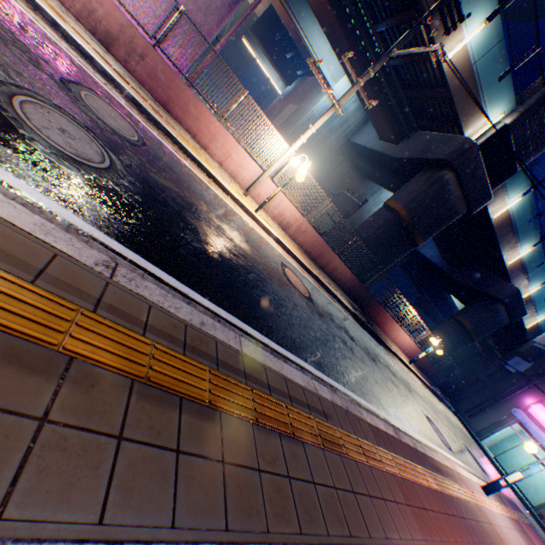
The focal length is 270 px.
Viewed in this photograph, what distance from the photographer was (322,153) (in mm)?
21203

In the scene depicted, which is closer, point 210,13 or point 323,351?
point 323,351

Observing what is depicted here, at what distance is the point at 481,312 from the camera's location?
21422mm

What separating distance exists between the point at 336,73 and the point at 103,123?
755 inches

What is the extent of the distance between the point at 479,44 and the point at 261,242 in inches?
504

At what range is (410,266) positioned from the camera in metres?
45.8

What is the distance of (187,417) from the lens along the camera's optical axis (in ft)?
5.68

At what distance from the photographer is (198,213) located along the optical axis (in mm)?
5242

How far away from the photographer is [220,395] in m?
2.08

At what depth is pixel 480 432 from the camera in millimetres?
21266

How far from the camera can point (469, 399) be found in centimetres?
2277

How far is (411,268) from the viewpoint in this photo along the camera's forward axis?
46156mm

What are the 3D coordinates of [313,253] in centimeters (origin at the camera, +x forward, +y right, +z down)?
(1259, 191, -88)

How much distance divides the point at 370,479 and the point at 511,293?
79.6 ft

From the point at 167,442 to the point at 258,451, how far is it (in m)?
0.79

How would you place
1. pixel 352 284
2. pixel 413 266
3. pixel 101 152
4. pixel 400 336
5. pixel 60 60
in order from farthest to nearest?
pixel 413 266 → pixel 400 336 → pixel 352 284 → pixel 60 60 → pixel 101 152

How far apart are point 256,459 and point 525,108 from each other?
1842cm

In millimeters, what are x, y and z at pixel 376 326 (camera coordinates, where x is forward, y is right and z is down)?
(16422, 6286, 3259)

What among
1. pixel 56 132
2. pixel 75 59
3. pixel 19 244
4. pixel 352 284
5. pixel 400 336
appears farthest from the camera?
pixel 400 336

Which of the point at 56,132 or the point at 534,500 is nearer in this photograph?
the point at 56,132

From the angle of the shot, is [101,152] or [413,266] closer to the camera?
[101,152]

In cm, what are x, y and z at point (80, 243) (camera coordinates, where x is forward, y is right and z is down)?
(200, -141, -22)

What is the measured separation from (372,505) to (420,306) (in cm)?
7306
